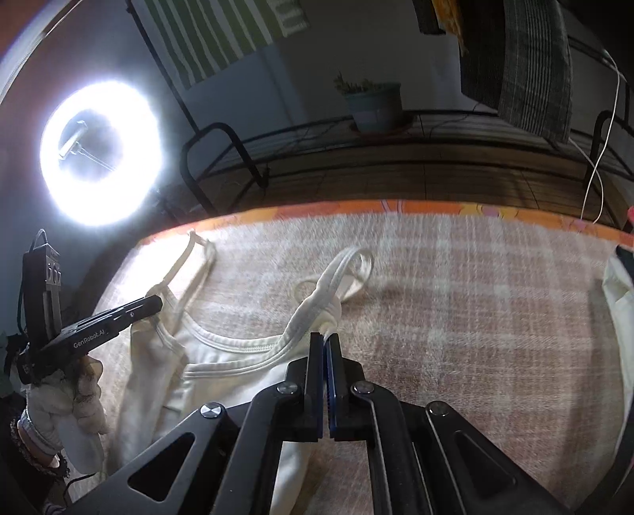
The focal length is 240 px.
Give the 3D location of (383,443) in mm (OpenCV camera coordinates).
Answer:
(17, 45, 52)

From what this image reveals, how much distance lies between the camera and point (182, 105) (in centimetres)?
59.0

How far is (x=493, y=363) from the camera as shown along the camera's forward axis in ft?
0.361

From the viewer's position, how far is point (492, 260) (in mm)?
148

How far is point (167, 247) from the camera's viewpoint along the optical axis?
0.347 m

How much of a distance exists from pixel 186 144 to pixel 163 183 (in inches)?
14.85

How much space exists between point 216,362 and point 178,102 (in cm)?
88.1

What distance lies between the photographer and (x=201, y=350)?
0.186 m

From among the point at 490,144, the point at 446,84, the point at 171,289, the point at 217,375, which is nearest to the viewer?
the point at 217,375

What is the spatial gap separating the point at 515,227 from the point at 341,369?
18.7cm

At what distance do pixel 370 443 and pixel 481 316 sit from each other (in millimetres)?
114

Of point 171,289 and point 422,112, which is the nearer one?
point 171,289

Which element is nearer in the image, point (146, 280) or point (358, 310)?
point (358, 310)

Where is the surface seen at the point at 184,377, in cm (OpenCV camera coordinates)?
(-11.0, 8.3, 16.6)

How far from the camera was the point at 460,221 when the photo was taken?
17.9 cm

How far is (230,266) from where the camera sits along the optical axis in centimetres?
24.3

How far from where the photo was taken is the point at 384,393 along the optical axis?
0.247ft

